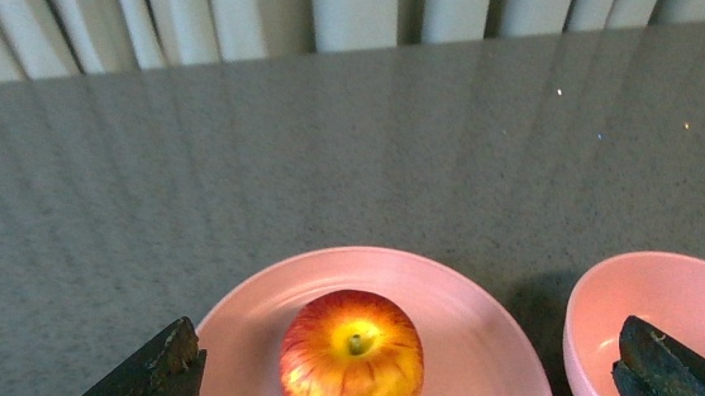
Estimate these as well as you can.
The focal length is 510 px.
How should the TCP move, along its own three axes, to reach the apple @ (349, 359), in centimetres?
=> left: 1.0, down: 9.6 and forward: 8.4
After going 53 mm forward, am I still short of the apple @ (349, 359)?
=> yes
